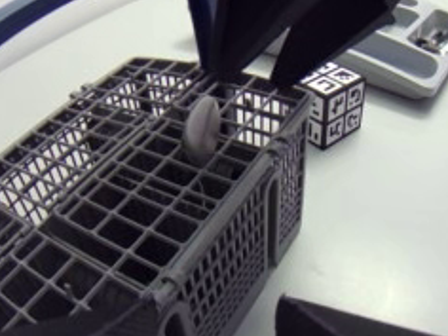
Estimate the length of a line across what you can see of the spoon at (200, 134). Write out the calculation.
Actual size ≈ 3.2 cm
Edges: (194, 159), (210, 95)
Size in pixels = √((210 - 194)² + (159 - 95)²) = 66 px
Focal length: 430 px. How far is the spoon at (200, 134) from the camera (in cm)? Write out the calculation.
Depth = focal length × actual size / size in pixels = 430 × 3.2 / 66 = 20.8 cm
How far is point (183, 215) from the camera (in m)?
0.190
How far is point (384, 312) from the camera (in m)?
0.272
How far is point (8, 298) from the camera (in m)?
0.160
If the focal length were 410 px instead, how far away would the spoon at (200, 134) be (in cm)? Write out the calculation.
Depth = focal length × actual size / size in pixels = 410 × 3.2 / 66 = 19.9 cm
